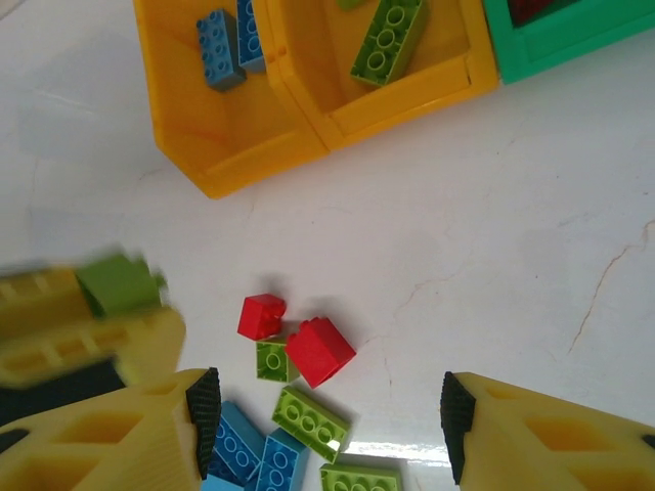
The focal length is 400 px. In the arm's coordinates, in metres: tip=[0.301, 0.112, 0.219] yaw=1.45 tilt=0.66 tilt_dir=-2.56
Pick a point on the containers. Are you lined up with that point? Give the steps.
Containers: at (235, 174)
Going straight down, the gripper lands at: (464, 299)
Gap right in the image ~ -0.173 m
Gap up in the image ~ 0.096 m
Image right, in the arm's axes = (cos(yaw), sin(yaw)) = (cos(1.45), sin(1.45)) = (0.121, 0.993)
Image up, in the arm's axes = (-sin(yaw), cos(yaw)) = (-0.993, 0.121)
Move = gap right * image right + gap up * image up = -0.173 * (0.121, 0.993) + 0.096 * (-0.993, 0.121) = (-0.116, -0.160) m
Goal = tip + move = (0.301, 0.112) + (-0.116, -0.160) = (0.185, -0.048) m
Distance to move = sqrt((-0.116)**2 + (-0.160)**2) = 0.198 m
Lined up (within 0.02 m)? 0.198 >= 0.02, so no
